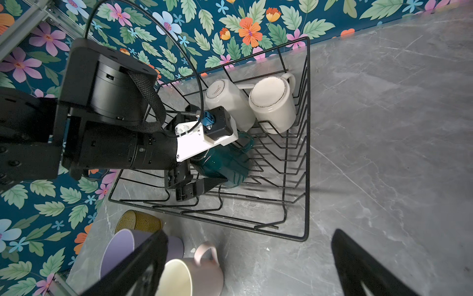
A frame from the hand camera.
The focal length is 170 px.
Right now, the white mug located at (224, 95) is 26.9 centimeters from the gripper tips.
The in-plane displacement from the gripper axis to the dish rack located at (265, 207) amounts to 4.1 centimeters to the right and 17.1 centimeters down.
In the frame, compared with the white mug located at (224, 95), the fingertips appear lower.
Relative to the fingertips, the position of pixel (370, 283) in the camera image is lower.
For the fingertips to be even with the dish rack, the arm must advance 18.8 centimeters.
